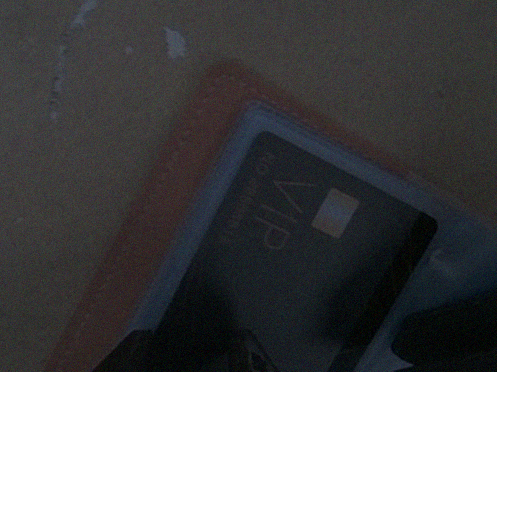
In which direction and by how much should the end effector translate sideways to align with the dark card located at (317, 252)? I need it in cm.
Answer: 3.2 to the right
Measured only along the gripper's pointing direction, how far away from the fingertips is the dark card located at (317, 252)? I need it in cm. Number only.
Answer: 2.0
